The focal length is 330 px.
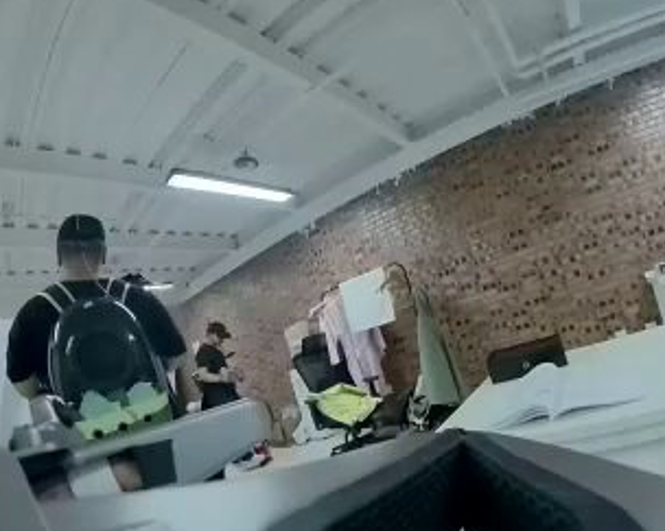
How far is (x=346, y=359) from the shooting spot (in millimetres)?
2962

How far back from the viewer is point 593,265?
190.5 centimetres

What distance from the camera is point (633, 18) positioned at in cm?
129.6

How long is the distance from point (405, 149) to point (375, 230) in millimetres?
851

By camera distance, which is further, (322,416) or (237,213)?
(237,213)

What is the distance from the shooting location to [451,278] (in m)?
2.752

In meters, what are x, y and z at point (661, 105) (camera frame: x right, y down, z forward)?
(2.310, -1.288, 1.490)

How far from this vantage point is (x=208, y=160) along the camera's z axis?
314.4 cm

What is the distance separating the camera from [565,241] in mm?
2060

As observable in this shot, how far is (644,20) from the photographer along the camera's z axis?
1.305 metres

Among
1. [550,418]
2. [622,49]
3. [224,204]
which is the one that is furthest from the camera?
[224,204]

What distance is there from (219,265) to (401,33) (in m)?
4.292

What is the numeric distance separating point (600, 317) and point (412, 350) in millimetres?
1739

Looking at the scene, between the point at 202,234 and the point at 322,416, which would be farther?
the point at 202,234

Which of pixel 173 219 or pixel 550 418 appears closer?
pixel 550 418

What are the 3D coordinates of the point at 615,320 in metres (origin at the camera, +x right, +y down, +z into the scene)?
(2.016, 0.419, 1.783)

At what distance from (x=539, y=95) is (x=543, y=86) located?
0.298 ft

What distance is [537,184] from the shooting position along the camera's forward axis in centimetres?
221.6

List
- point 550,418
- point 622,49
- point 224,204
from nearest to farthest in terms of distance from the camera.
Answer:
point 550,418, point 622,49, point 224,204

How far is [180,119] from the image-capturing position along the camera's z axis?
8.211 feet

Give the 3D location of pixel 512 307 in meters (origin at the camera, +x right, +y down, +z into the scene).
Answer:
(1.419, 0.344, 2.362)

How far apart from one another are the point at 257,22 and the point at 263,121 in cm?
97.0

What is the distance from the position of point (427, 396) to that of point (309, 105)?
247.3 centimetres
